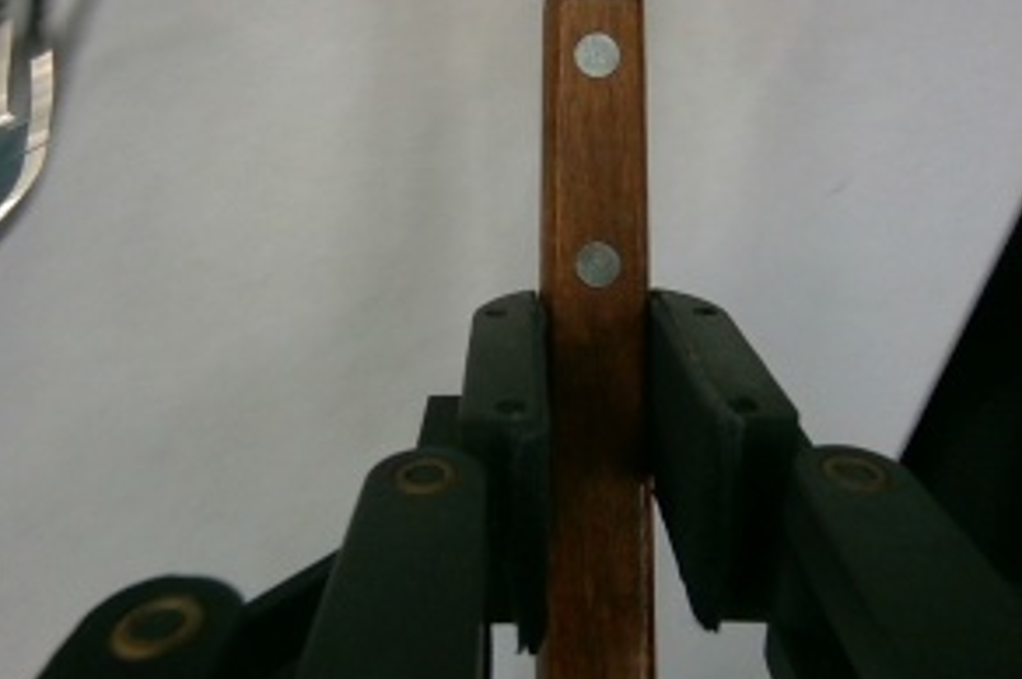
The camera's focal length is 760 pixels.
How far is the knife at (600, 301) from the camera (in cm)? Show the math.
Physical size ≈ 1.2 cm
Edge pixels: (544, 301), (645, 301)
Size in the image = 645 - 544 = 101 px
Depth = focal length · physical size / size in the image = 760 · 1.2 / 101 = 9.0 cm
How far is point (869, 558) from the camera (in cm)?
5.7
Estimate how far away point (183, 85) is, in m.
0.13
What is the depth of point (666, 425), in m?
0.08
